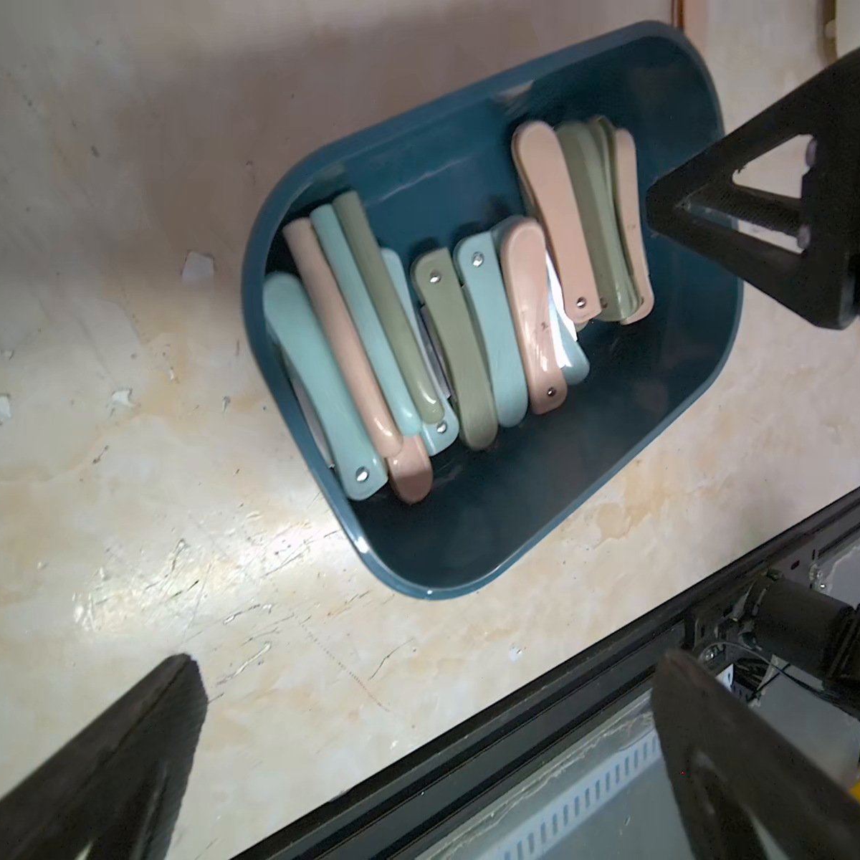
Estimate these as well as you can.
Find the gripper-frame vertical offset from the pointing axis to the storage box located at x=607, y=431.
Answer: 3.0 cm down
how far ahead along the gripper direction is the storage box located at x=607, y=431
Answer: around 15.7 cm
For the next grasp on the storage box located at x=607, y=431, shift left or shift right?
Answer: right
